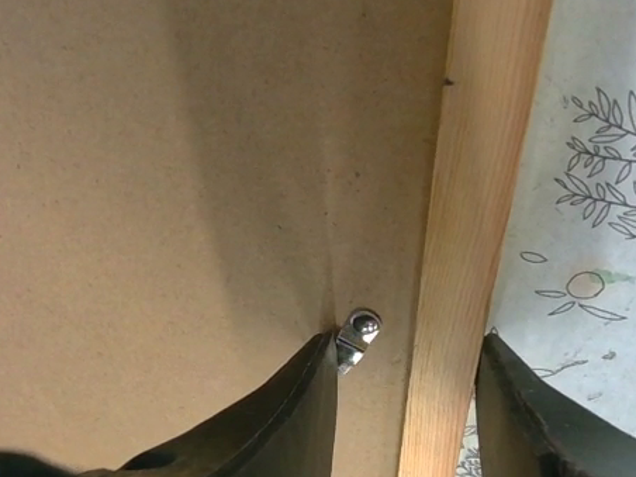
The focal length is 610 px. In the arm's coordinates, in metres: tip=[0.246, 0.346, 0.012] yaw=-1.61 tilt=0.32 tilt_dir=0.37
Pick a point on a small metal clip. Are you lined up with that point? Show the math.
Small metal clip: pixel (360, 329)
Where the gripper would land: (408, 337)
Offset right in the image ≈ -0.013 m
Offset up in the image ≈ 0.000 m
Image right, in the arm's axes = (cos(yaw), sin(yaw)) = (cos(-1.61), sin(-1.61)) = (-0.039, -0.999)
Image up, in the arm's axes = (-sin(yaw), cos(yaw)) = (0.999, -0.039)
Move = offset right · image right + offset up · image up = -0.013 · (-0.039, -0.999) + 0.000 · (0.999, -0.039) = (0.001, 0.013) m
Target = tip + move = (0.246, 0.346) + (0.001, 0.013) = (0.247, 0.359) m
Distance to move = √(0.001² + 0.013²) = 0.013 m
Lined up (within 0.02 m)? 0.013 < 0.02, so yes
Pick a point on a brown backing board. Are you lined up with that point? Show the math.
Brown backing board: pixel (124, 107)
Where the gripper would land: (408, 337)
Offset right in the image ≈ -0.059 m
Offset up in the image ≈ 0.057 m
Image right, in the arm's axes = (cos(yaw), sin(yaw)) = (cos(-1.61), sin(-1.61)) = (-0.039, -0.999)
Image up, in the arm's axes = (-sin(yaw), cos(yaw)) = (0.999, -0.039)
Move = offset right · image right + offset up · image up = -0.059 · (-0.039, -0.999) + 0.057 · (0.999, -0.039) = (0.059, 0.057) m
Target = tip + move = (0.246, 0.346) + (0.059, 0.057) = (0.305, 0.403) m
Distance to move = √(0.059² + 0.057²) = 0.082 m
Lined up (within 0.02 m)? 0.082 ≥ 0.02, so no
